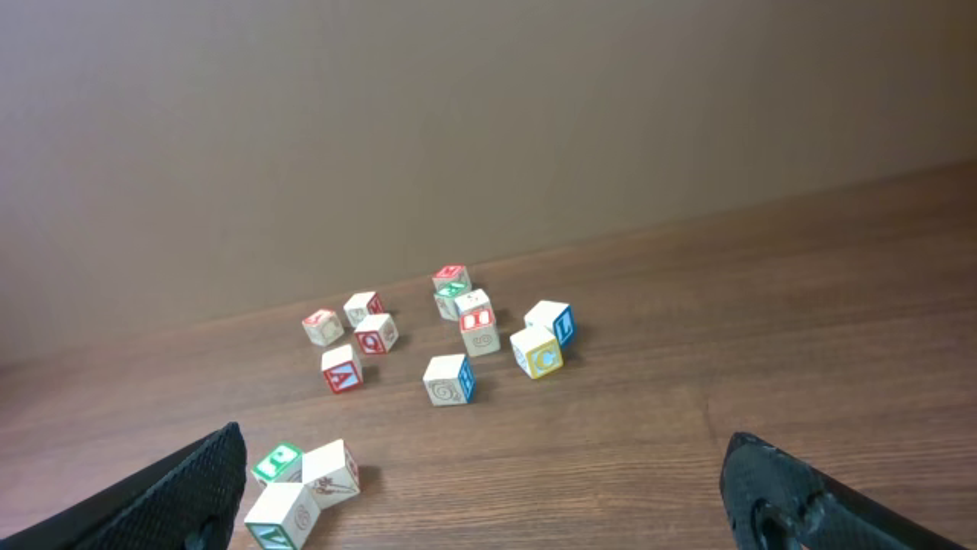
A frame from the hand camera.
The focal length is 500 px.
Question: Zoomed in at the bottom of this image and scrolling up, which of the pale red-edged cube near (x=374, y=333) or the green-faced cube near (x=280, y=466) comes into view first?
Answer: the green-faced cube

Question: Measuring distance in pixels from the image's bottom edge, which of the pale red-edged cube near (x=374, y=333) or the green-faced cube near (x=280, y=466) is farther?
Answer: the pale red-edged cube

